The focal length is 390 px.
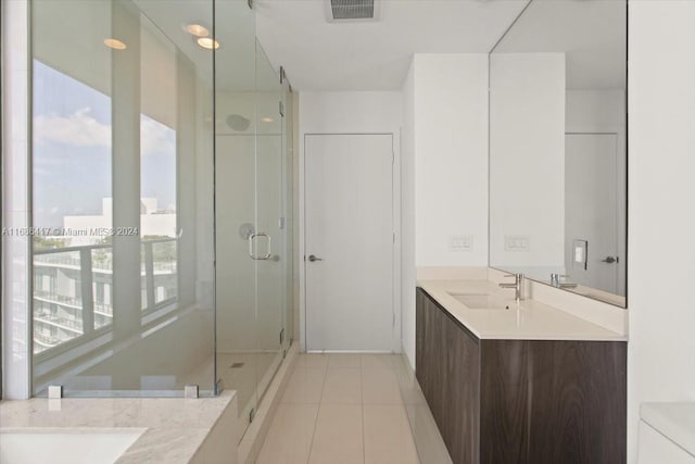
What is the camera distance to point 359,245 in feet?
12.9

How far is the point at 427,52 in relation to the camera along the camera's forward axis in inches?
116

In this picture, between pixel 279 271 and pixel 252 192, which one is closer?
pixel 252 192

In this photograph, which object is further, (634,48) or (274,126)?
(274,126)

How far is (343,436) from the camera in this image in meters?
2.37

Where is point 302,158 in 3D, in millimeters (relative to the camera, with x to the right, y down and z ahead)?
(-451, -738, 3928)

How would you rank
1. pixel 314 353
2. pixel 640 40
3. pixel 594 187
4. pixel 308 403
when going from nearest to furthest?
pixel 640 40 < pixel 594 187 < pixel 308 403 < pixel 314 353

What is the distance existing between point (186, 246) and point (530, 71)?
6.98 ft

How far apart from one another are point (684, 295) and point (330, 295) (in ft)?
9.97

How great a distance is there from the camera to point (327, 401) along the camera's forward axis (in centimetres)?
284

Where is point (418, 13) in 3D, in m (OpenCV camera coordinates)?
(0.44, -1.35, 2.42)

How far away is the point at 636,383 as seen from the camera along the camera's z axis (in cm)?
137

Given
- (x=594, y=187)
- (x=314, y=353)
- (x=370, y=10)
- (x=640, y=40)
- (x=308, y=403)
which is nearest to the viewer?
(x=640, y=40)

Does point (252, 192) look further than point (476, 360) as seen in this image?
Yes

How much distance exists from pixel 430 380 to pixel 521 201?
123cm

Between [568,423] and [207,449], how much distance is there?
4.26 feet

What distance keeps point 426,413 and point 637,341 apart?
5.12 feet

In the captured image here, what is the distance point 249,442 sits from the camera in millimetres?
2074

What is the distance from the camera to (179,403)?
157 centimetres

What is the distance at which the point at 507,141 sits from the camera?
258 cm

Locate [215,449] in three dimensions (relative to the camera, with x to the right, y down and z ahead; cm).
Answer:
(-47, 78, 141)

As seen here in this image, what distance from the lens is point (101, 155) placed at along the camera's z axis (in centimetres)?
161

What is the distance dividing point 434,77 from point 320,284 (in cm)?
216
